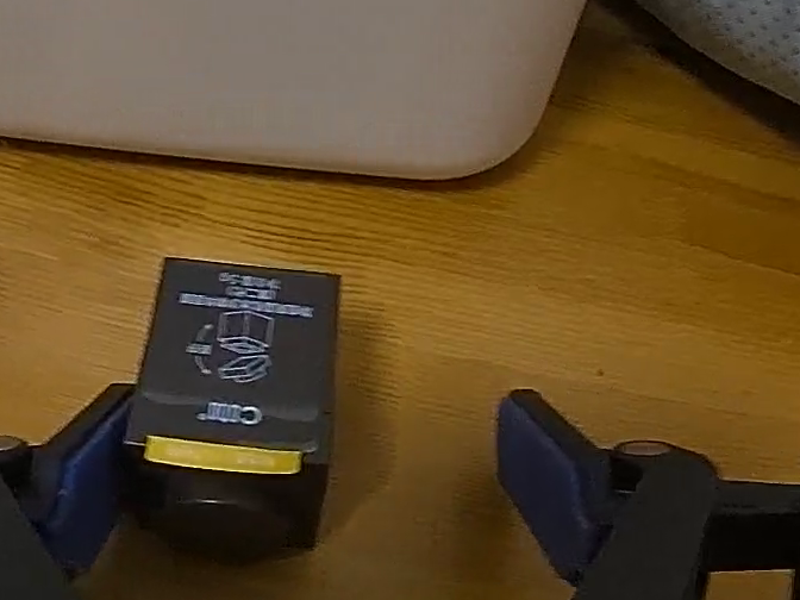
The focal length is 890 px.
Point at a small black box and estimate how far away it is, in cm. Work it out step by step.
Location: (229, 429)
Opposite edges: (133, 401), (331, 421)
Span in the image = √((331 − 133)² + (421 − 401)²) = 199 px
True span ≈ 2.8 cm
Depth = focal length × true span / span in the image = 890 × 2.8 / 199 = 12.5 cm
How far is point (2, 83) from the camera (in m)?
0.191
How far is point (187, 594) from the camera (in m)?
0.141
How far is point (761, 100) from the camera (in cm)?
26.6
